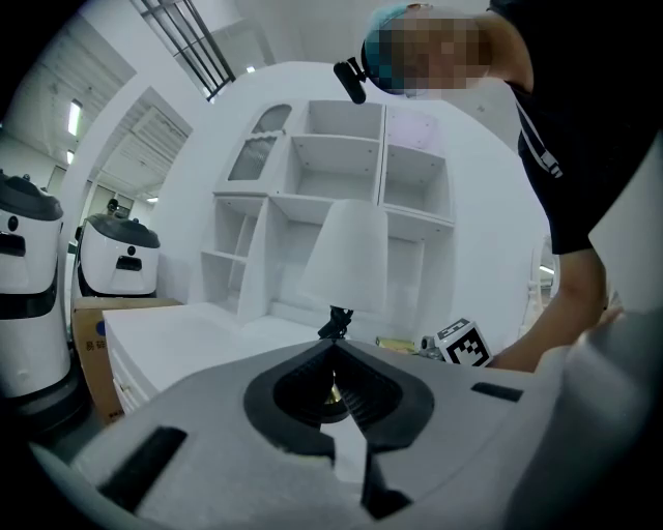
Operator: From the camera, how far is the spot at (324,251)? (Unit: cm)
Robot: 22.9 cm.
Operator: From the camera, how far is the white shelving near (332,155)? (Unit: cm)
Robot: 65.2 cm.
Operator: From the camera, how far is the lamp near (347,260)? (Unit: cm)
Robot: 21.4 cm.
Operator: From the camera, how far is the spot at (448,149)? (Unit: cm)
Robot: 50.0 cm.
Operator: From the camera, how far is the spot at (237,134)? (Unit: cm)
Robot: 91.2 cm.
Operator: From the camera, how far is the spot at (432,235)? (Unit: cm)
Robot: 56.5 cm.
